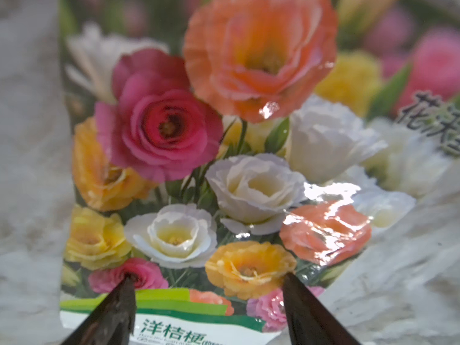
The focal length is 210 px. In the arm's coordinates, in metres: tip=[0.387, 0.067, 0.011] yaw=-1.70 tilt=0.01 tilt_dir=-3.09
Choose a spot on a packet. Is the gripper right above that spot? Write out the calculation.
Packet: at (275, 109)
Where the gripper would land: (209, 285)
Error right in the image ≈ 0.018 m
Error up in the image ≈ 0.077 m
Image right, in the arm's axes = (cos(yaw), sin(yaw)) = (cos(-1.70), sin(-1.70)) = (-0.129, -0.992)
Image up, in the arm's axes = (-sin(yaw), cos(yaw)) = (0.992, -0.129)
Move = error right × image right + error up × image up = 0.018 × (-0.129, -0.992) + 0.077 × (0.992, -0.129) = (0.074, -0.028) m
Target = tip + move = (0.387, 0.067) + (0.074, -0.028) = (0.461, 0.039) m
Distance to move = √(0.074² + (-0.028)²) = 0.079 m
Lined up (within 0.02 m)? 0.079 ≥ 0.02, so no
